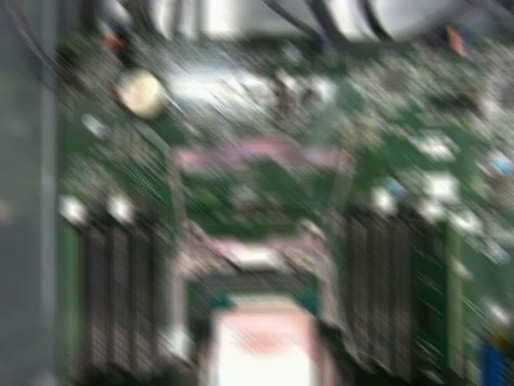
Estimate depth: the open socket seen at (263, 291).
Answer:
about 0.158 m
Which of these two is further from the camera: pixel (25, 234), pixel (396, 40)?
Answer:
pixel (396, 40)
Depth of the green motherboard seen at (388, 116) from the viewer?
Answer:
about 0.180 m
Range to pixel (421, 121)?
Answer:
about 0.181 m
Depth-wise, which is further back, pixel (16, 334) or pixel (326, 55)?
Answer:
pixel (326, 55)
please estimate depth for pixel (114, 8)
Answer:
about 0.186 m
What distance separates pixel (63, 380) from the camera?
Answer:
about 0.162 m
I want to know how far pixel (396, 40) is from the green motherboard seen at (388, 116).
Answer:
about 0.035 m
